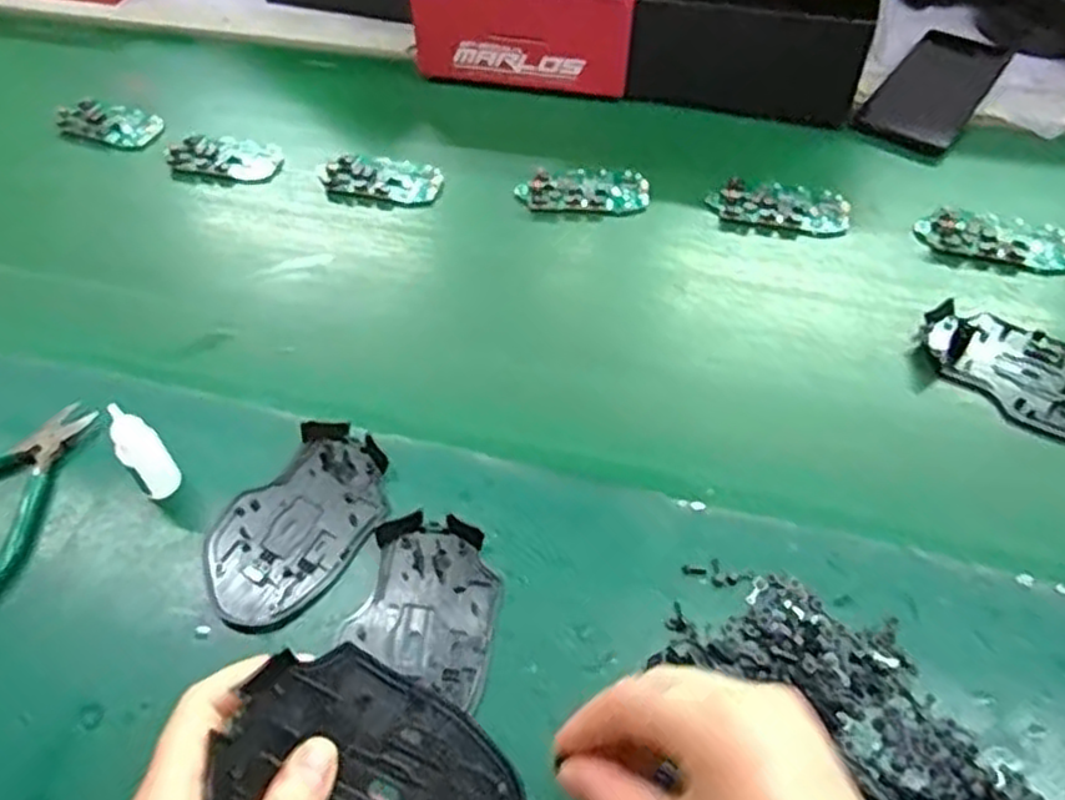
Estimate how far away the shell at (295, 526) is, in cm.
45.2
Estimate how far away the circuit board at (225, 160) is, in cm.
68.5
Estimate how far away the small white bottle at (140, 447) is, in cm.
45.0
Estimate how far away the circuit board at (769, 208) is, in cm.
61.1
